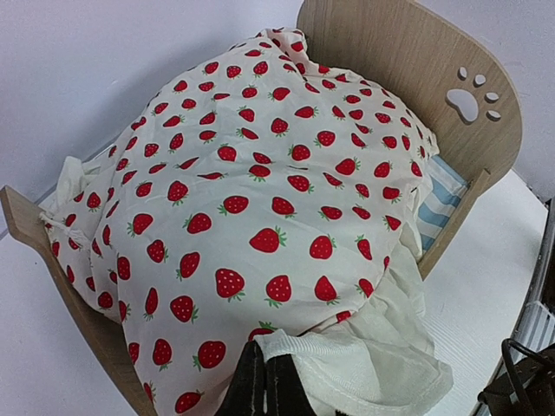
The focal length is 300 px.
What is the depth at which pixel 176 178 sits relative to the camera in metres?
0.23

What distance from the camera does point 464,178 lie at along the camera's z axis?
0.36m

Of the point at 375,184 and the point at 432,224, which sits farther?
the point at 432,224

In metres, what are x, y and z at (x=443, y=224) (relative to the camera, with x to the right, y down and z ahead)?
(0.212, 0.026, 0.317)

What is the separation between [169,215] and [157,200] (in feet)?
0.07

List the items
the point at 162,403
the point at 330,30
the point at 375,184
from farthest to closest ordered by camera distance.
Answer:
the point at 330,30 → the point at 375,184 → the point at 162,403

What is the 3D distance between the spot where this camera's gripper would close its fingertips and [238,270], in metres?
0.08

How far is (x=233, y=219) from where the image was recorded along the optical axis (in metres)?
0.19

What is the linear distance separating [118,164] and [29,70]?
214 mm

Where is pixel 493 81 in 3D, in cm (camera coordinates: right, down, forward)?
(24.8, -13.5, 24.2)

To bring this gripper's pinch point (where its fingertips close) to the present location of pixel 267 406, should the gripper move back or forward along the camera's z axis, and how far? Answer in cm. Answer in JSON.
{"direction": "back", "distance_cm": 3.1}

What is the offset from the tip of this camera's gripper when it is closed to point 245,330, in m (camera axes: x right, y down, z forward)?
(-0.013, 0.018, 0.059)

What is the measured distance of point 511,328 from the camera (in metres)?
0.34

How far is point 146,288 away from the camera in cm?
18.8

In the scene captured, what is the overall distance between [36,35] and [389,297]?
48.3 centimetres

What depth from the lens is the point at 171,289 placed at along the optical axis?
0.583 ft

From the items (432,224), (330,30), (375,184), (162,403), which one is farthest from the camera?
(330,30)

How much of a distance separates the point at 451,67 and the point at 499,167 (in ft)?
0.48

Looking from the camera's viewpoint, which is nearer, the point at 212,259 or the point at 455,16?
the point at 212,259

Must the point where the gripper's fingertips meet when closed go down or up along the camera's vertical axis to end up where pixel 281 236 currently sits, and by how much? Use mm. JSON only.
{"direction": "up", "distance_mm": 32}

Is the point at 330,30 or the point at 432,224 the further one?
the point at 330,30

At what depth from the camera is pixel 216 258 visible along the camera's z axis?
0.577ft

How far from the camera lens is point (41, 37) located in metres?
0.26

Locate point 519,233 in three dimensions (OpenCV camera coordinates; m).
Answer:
(0.481, 0.059, 0.424)

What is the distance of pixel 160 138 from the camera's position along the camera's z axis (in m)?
0.28

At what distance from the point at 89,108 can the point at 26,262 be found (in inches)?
10.46

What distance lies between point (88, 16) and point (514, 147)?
0.57 metres
